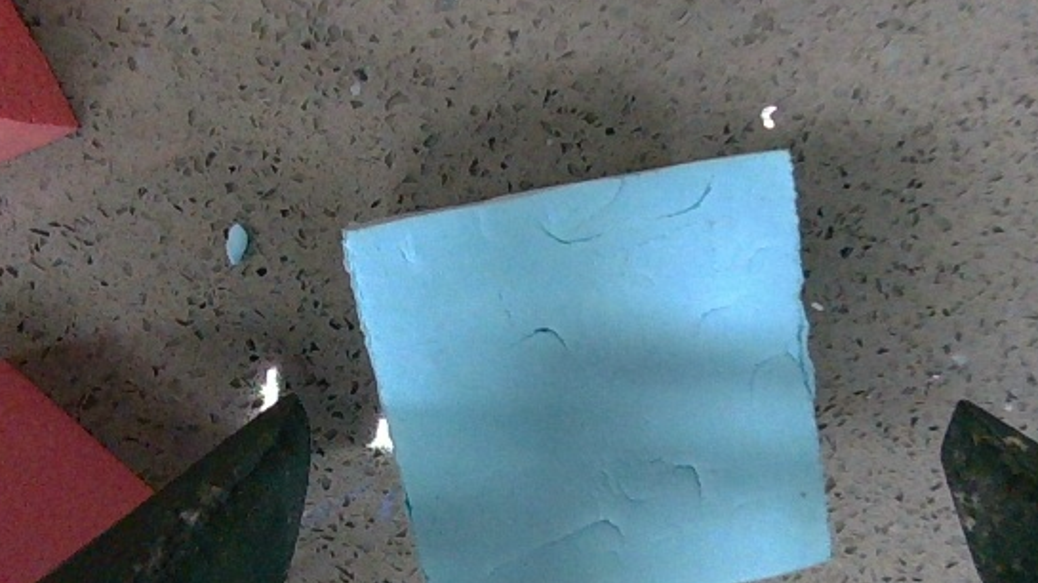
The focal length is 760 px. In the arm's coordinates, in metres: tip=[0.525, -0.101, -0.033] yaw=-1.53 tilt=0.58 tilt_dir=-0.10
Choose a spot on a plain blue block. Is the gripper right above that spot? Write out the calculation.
Plain blue block: pixel (589, 345)
Where the gripper would land: (624, 427)
Gap right in the image ≈ -0.006 m
Gap up in the image ≈ 0.010 m
Image right, in the arm's axes = (cos(yaw), sin(yaw)) = (cos(-1.53), sin(-1.53)) = (0.041, -0.999)
Image up, in the arm's axes = (-sin(yaw), cos(yaw)) = (0.999, 0.041)
Move = gap right × image right + gap up × image up = -0.006 × (0.041, -0.999) + 0.010 × (0.999, 0.041) = (0.010, 0.006) m
New position = tip + move = (0.525, -0.101) + (0.010, 0.006) = (0.535, -0.095) m
Distance to move = √(0.010² + 0.006²) = 0.012 m
Lined up (within 0.02 m)? 0.012 < 0.02, so yes
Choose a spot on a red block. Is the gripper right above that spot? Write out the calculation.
Red block: pixel (29, 488)
Where the gripper would land: (624, 427)
Gap right in the image ≈ -0.090 m
Gap up in the image ≈ -0.014 m
Image right, in the arm's axes = (cos(yaw), sin(yaw)) = (cos(-1.53), sin(-1.53)) = (0.041, -0.999)
Image up, in the arm's axes = (-sin(yaw), cos(yaw)) = (0.999, 0.041)
Move = gap right × image right + gap up × image up = -0.090 × (0.041, -0.999) + (-0.014) × (0.999, 0.041) = (-0.018, 0.089) m
New position = tip + move = (0.525, -0.101) + (-0.018, 0.089) = (0.507, -0.012) m
Distance to move = √((-0.018)² + 0.089²) = 0.091 m
Lined up (within 0.02 m)? 0.091 ≥ 0.02, so no
